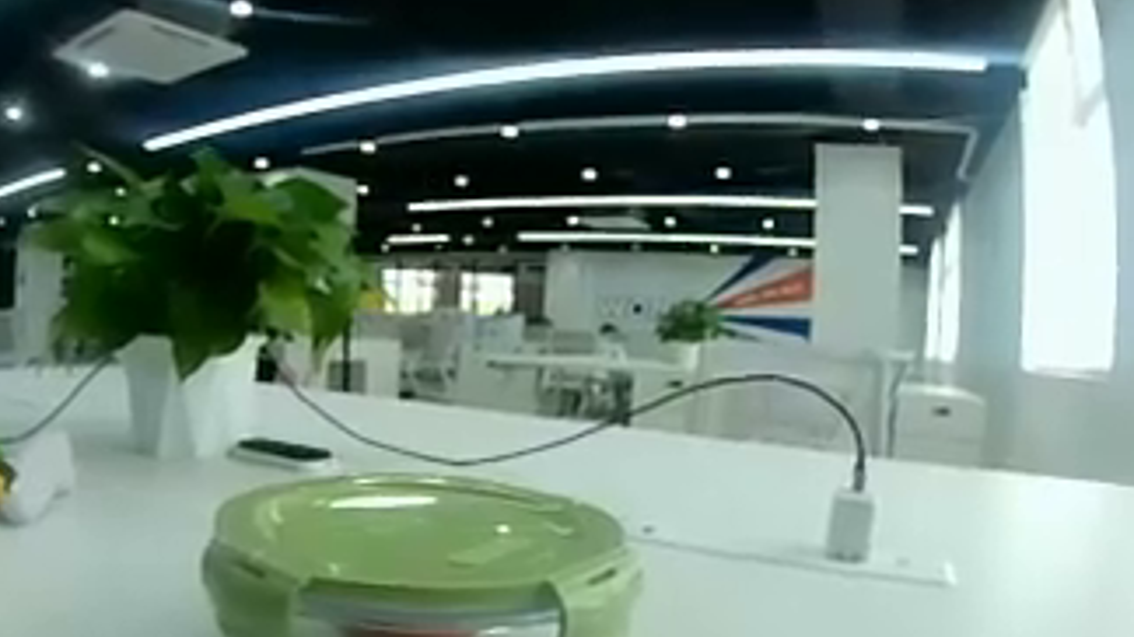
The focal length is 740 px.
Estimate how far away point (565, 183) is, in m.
5.311
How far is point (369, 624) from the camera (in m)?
0.219
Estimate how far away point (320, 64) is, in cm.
434.3
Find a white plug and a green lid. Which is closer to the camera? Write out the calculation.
White plug: at (852, 526), depth ≈ 48.6 cm
Green lid: at (400, 551), depth ≈ 26.6 cm
Comparison: 26.6 < 48.6
Closer: green lid
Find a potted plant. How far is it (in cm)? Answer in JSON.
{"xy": [190, 264], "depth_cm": 63.9}
